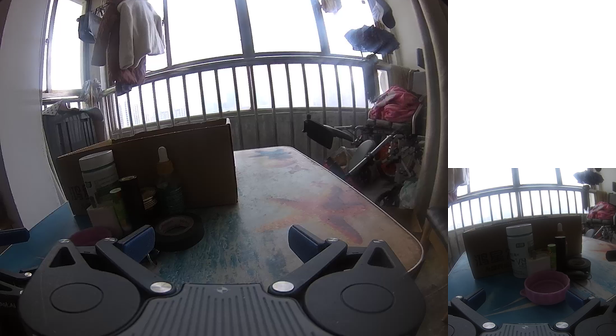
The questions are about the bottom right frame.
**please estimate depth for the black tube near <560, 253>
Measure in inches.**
Around 9.1 inches.

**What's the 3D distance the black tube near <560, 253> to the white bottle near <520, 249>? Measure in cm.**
Approximately 7.6 centimetres.

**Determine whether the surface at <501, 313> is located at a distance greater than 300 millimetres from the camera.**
No.

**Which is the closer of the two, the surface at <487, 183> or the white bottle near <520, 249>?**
Should be the white bottle near <520, 249>.

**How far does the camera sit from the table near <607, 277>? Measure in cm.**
I'd estimate 19.9 centimetres.

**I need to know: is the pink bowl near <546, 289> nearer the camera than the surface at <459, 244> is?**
Yes.

